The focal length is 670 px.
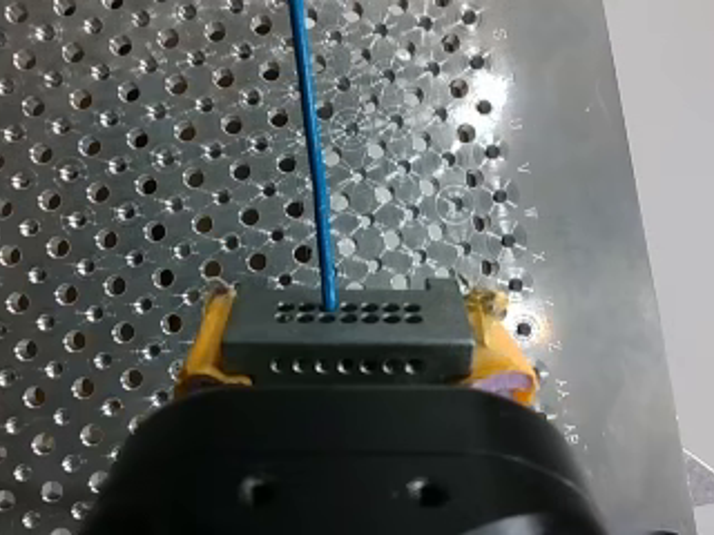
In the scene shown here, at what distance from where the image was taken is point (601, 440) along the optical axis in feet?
0.979

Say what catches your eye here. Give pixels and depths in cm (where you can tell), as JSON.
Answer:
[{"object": "blue cable", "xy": [317, 157]}, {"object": "perforated table", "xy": [43, 168], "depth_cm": 28.0}, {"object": "black connector", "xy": [342, 326]}]

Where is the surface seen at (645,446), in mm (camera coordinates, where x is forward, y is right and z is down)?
(300, 129, 80)

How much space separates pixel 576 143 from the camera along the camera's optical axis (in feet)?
0.989

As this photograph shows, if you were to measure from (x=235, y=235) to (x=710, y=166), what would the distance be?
0.222m

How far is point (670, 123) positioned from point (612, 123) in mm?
33

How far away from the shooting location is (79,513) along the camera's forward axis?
0.277 metres

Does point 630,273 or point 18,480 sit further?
point 630,273

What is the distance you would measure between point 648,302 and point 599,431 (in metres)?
0.062

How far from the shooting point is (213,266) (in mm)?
286

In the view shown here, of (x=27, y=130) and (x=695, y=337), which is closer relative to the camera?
(x=27, y=130)

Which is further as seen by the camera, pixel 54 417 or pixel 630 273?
pixel 630 273

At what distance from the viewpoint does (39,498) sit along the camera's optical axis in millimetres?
276

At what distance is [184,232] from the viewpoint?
28.4cm

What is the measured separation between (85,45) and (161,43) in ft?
0.103

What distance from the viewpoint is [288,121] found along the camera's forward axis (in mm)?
290

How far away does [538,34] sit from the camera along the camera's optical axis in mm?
301

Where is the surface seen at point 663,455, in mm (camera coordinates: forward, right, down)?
(300, 137, 84)
